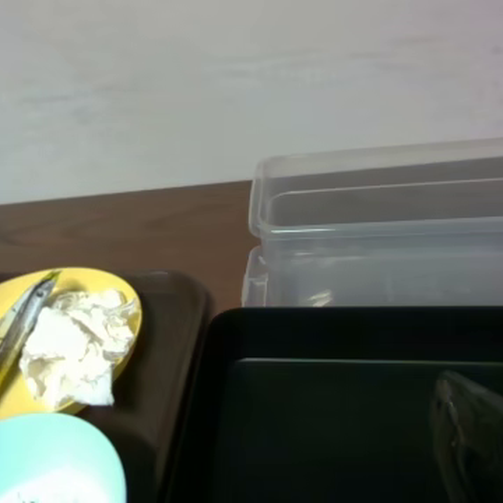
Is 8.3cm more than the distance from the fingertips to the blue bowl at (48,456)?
No

